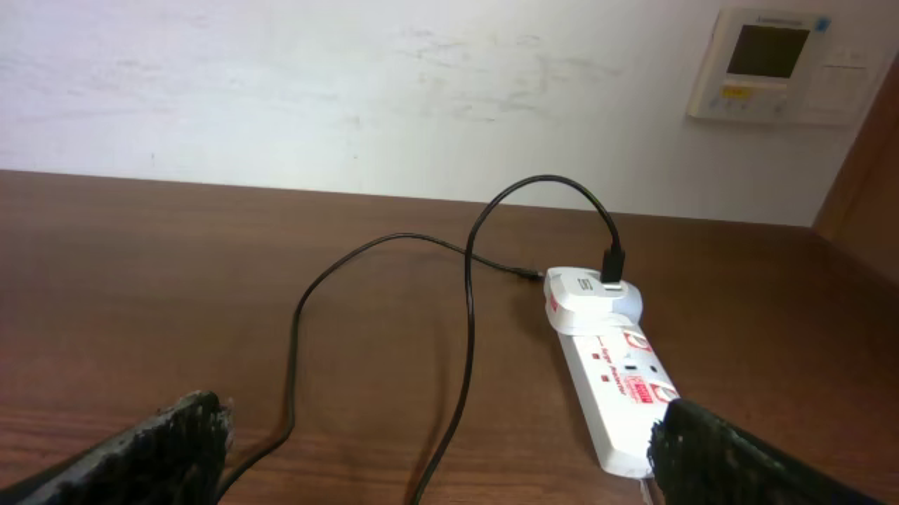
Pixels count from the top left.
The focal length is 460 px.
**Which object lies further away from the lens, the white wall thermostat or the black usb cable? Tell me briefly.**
The white wall thermostat is further.

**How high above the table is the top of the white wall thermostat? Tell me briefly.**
It reaches 10.0in.

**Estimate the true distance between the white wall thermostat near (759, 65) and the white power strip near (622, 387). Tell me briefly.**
18.5in or so.

